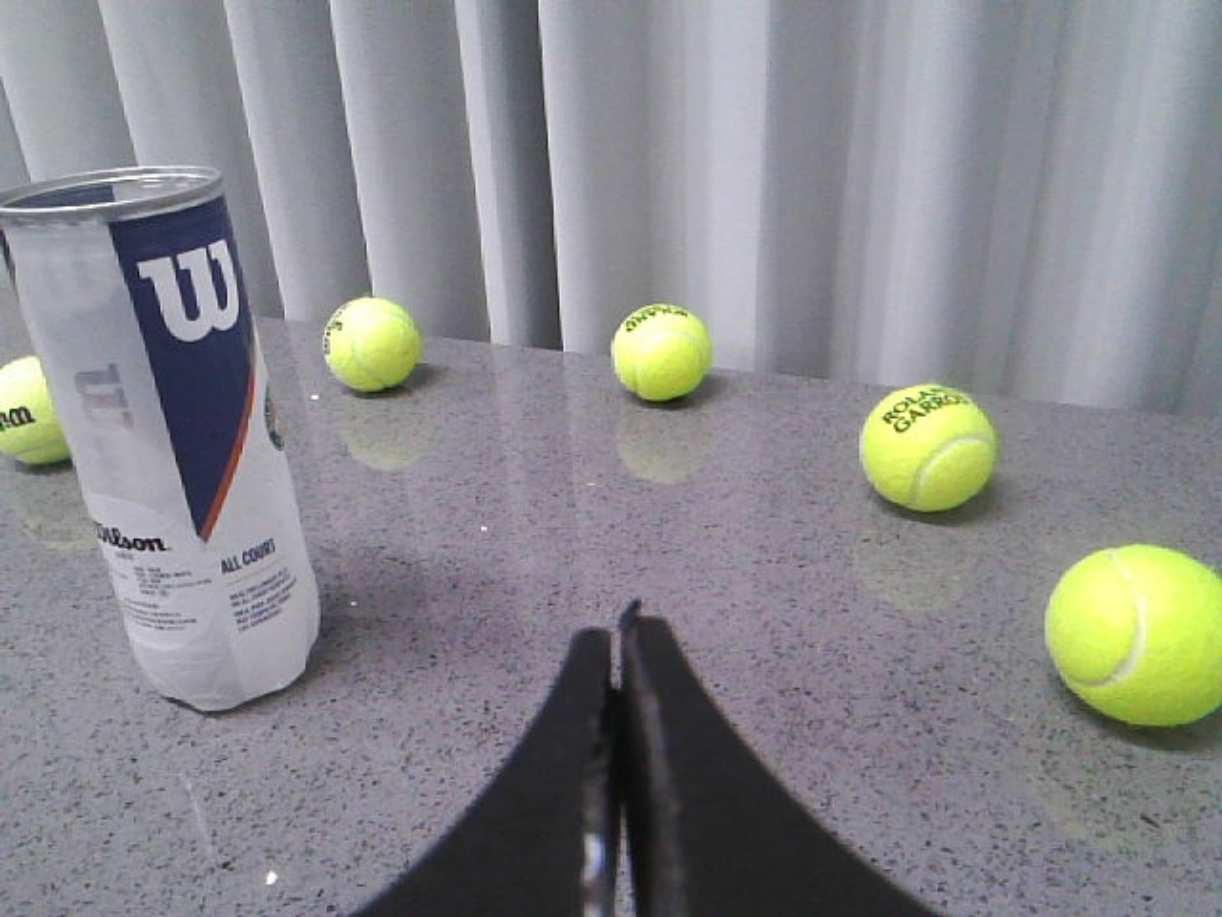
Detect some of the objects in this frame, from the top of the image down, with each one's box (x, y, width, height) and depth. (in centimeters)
1. tennis ball can: [0, 166, 319, 545]; 30.2 cm
2. yellow tennis ball: [323, 296, 101, 96]; 65.0 cm
3. yellow tennis ball: [611, 304, 101, 97]; 61.5 cm
4. yellow tennis ball: [859, 384, 140, 128]; 47.3 cm
5. yellow tennis ball: [1044, 544, 178, 182]; 33.5 cm

